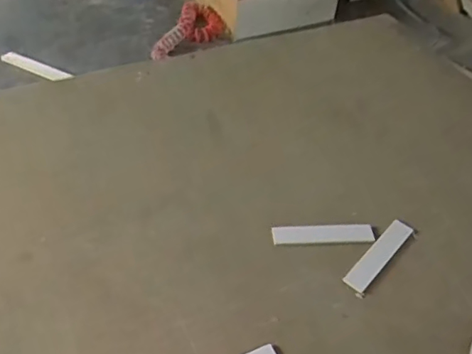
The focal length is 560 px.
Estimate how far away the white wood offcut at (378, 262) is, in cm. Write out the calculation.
Opposite edges: (404, 223), (351, 288)
Actual size: about 12.5 cm
Apparent size = sqrt((404 - 351)^2 + (288 - 223)^2) = 84 px
Depth = focal length * actual size / apparent size = 560 * 12.5 / 84 = 83.3 cm
